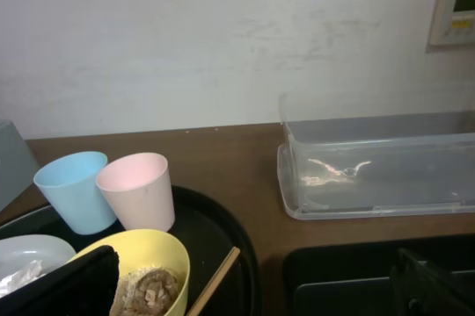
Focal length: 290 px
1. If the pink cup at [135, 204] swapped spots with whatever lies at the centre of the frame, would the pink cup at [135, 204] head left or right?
right
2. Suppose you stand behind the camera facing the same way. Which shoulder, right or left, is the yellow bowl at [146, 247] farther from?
right
